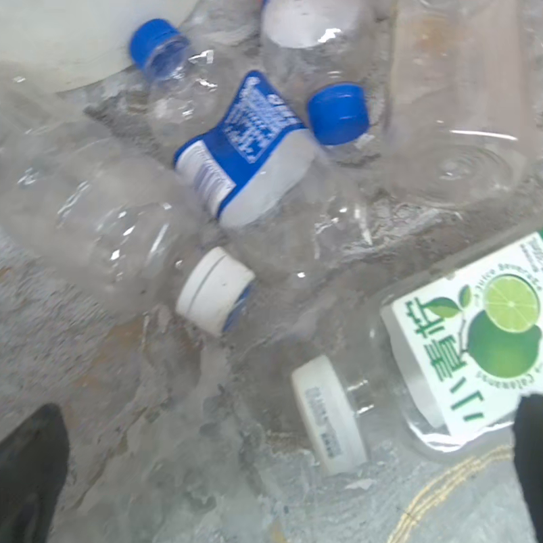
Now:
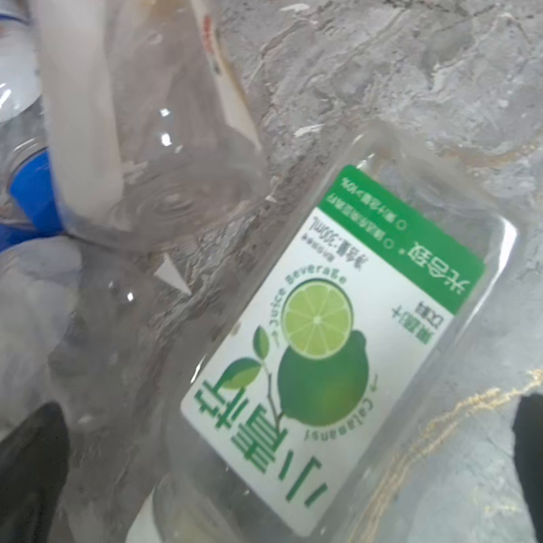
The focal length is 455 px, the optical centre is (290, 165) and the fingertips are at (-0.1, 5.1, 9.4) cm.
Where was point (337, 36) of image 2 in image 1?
out of view
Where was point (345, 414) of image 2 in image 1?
[511, 376]
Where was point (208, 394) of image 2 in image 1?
[416, 307]
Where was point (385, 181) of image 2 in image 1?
out of view
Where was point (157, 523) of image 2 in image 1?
[337, 373]
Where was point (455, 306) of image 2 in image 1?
out of view
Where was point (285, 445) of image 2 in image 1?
[461, 372]
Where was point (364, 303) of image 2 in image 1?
out of view
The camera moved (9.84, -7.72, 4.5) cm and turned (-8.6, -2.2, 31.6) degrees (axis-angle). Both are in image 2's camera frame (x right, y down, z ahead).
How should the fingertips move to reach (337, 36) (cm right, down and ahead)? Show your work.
Match in image 1: out of view, so can't triangulate
Estimated depth ~ 20.3 cm
Right of the camera ~ 2.1 cm
Down from the camera ~ -5.4 cm
Offset = (right, down, depth) - fingertips = (2.1, -5.4, 20.3) - (-0.1, 5.1, 9.4) = (2.2, -10.5, 10.9) cm
Would the fingertips close on that exact spot? no
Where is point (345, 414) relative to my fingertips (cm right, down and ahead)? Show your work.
Match in image 1: (511, 376)
Lens distortion: small
Without the rotation = (511, 376) rotated by (8.6, 2.2, -31.6) degrees = (583, 159)
Parallax in y = 159 - 414 = -255 px
Pixels from centre = 159 - 165 = -6 px
Depth = (focal length * move down - pixels from centre * move ahead) / parallax = (455 * (-7.72) - (-6) * 4.5) / (-255) = (-3512.6 - (-27)) / (-255) = -3485.6 / (-255) = 13.7 cm
Right of the camera ~ 1.7 cm
Down from the camera ~ 7.0 cm
Offset = (right, down, depth) - fingertips = (1.7, 7.0, 13.7) - (-0.1, 5.1, 9.4) = (1.8, 1.9, 4.3) cm
Would the fingertips close on that exact spot? no
